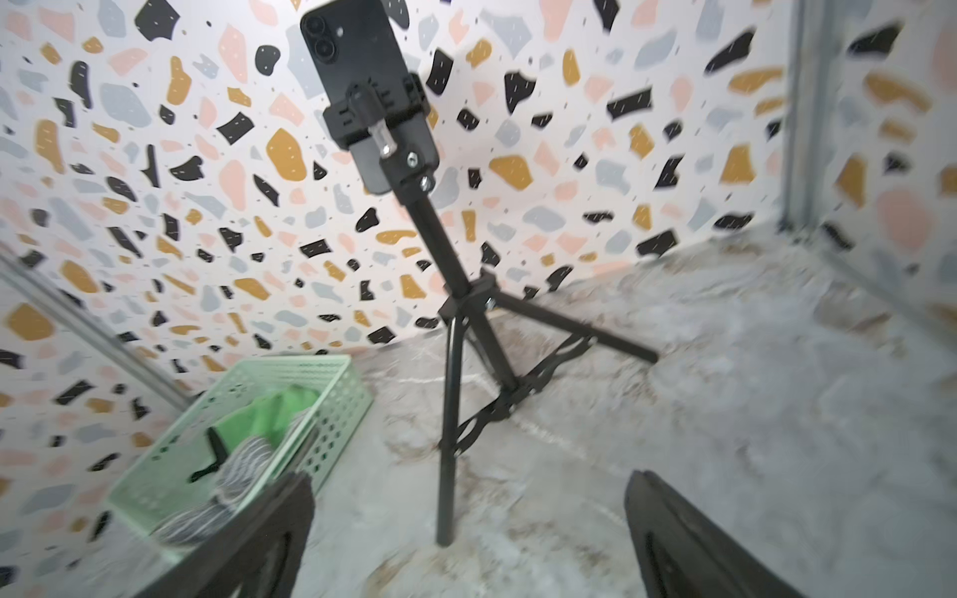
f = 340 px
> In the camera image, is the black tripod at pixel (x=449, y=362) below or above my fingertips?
above
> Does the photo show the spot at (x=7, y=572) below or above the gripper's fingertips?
below
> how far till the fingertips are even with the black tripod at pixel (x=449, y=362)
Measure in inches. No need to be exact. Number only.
7
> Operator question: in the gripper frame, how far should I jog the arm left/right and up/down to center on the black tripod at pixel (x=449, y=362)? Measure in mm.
22 left; 101 down
